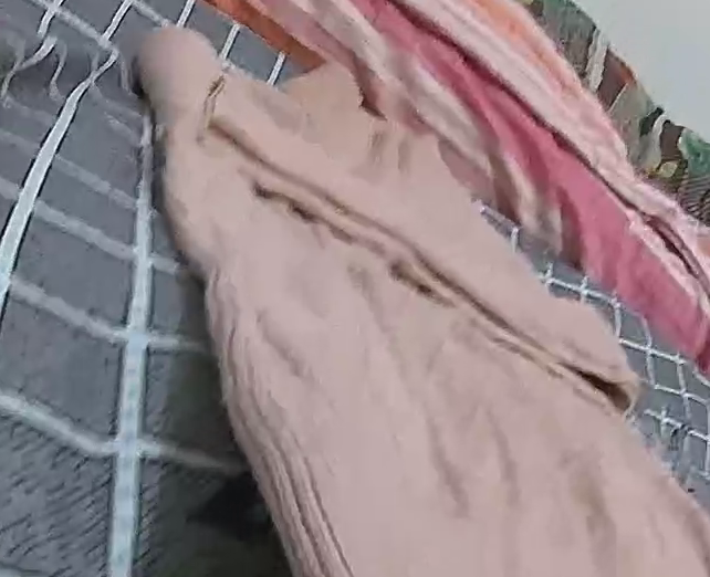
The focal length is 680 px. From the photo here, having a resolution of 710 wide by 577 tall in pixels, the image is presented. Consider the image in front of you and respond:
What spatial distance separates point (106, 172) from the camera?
0.246 m

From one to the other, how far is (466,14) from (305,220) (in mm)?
345

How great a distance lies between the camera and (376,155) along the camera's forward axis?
20.43 inches

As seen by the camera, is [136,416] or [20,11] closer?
[136,416]

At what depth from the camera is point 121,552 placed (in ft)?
0.441

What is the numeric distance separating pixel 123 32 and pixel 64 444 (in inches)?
14.15

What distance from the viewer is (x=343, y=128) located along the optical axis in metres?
0.504

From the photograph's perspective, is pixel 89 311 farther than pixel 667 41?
No

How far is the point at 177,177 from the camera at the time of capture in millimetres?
266

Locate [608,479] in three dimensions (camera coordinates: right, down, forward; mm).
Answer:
(109, 78, 268)

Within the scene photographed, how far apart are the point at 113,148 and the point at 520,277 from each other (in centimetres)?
30.5

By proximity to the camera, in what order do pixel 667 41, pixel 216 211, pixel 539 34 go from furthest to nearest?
1. pixel 667 41
2. pixel 539 34
3. pixel 216 211

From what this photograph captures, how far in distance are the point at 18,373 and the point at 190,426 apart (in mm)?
47

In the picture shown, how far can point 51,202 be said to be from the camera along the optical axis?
0.657 feet

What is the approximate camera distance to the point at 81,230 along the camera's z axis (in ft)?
0.660

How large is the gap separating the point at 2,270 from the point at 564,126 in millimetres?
556

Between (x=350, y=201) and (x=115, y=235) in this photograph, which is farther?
(x=350, y=201)

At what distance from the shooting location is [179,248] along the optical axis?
0.756ft

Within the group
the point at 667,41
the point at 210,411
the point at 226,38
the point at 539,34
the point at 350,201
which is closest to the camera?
the point at 210,411

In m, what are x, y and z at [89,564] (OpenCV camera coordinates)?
(-0.058, 0.056, 0.128)

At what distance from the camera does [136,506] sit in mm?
143

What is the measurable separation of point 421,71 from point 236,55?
0.167 m

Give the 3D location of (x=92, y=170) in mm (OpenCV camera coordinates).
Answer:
(-95, -48, 237)
